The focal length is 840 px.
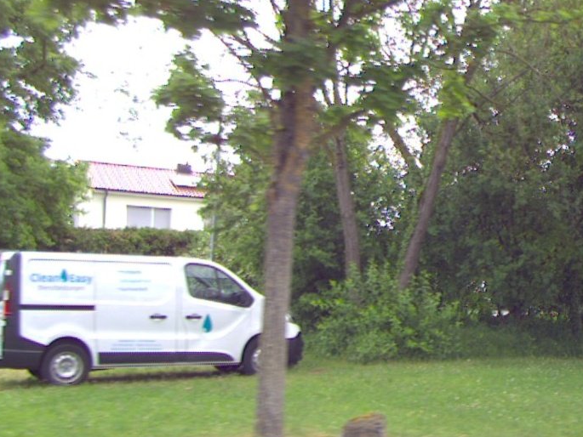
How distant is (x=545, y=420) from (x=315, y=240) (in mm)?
10070

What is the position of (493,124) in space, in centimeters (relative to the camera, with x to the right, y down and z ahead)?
(398, -178, 1635)

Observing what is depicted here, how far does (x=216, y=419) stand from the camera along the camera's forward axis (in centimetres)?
866

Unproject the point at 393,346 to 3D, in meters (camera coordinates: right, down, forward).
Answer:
(1.89, 2.26, 15.17)

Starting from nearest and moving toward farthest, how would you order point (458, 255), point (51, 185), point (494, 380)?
point (494, 380)
point (458, 255)
point (51, 185)

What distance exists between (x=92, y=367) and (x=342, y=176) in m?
5.69

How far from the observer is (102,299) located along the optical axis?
13.0m

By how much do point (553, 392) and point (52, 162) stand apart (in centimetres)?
2776

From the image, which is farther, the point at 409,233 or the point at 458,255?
the point at 458,255

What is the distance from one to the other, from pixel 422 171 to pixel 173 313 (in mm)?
5488

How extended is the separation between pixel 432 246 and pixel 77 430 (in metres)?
10.9

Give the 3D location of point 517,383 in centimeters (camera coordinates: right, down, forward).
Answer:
(305, 214, 1094)

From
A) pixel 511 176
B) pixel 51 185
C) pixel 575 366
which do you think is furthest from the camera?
pixel 51 185

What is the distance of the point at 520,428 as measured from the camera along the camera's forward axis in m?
8.03

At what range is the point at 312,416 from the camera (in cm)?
892

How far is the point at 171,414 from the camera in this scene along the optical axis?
9053mm

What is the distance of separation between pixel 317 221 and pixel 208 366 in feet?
17.3

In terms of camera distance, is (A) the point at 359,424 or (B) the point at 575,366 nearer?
(A) the point at 359,424

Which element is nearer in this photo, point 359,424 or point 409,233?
point 359,424

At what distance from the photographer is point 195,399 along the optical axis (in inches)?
398

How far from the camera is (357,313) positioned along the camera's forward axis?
15.6 metres

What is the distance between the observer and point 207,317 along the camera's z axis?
13.7 meters

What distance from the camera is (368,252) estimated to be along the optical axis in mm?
18052
